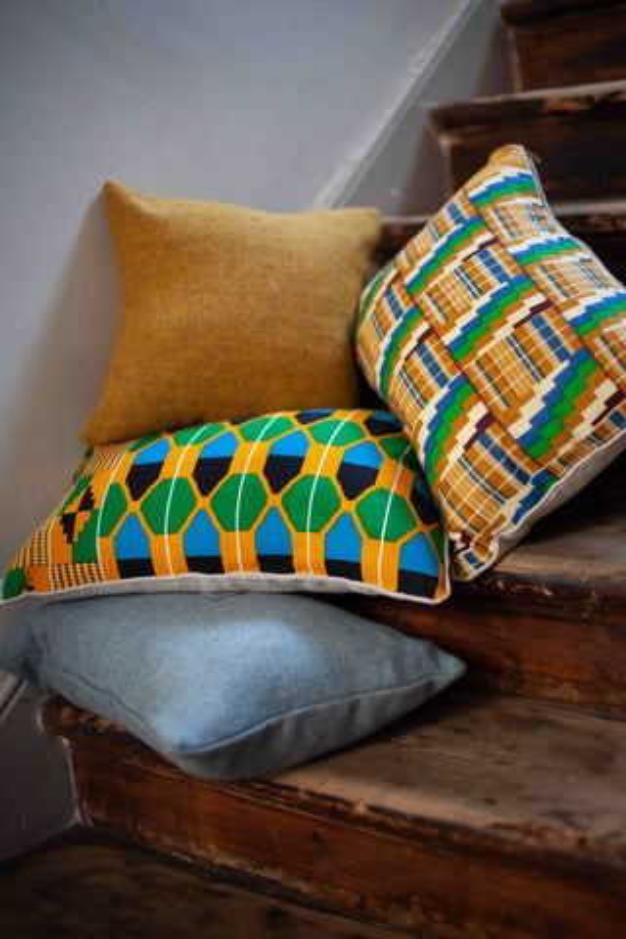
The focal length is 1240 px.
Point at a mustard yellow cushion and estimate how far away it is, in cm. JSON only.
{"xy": [227, 312], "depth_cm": 186.1}
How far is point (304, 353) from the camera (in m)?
1.882
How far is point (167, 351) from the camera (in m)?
1.844
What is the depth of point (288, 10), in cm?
234.6
